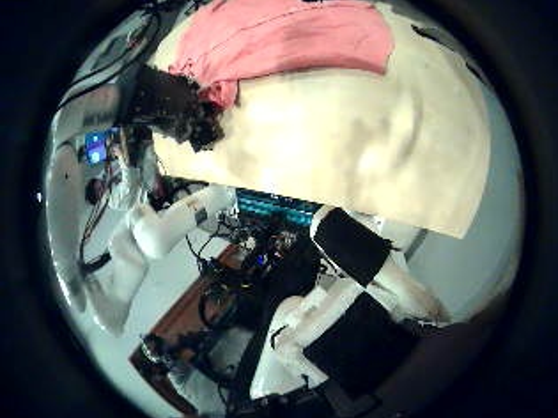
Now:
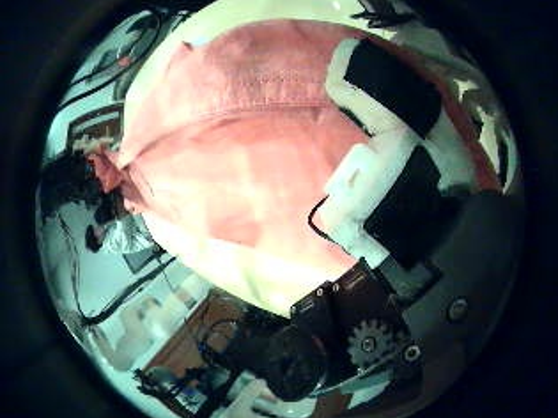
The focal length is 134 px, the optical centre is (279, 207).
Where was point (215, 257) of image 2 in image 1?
[252, 120]
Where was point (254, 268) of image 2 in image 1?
[300, 108]
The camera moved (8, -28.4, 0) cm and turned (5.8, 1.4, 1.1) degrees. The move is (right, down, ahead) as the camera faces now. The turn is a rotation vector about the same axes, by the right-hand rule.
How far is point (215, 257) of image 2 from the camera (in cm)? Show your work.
Match in image 1: (252, 120)
Lens distortion: too large to triangulate
Depth ≈ 28.4 cm
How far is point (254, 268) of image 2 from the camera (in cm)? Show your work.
Match in image 1: (300, 108)
Lens distortion: too large to triangulate
Depth ≈ 24.0 cm
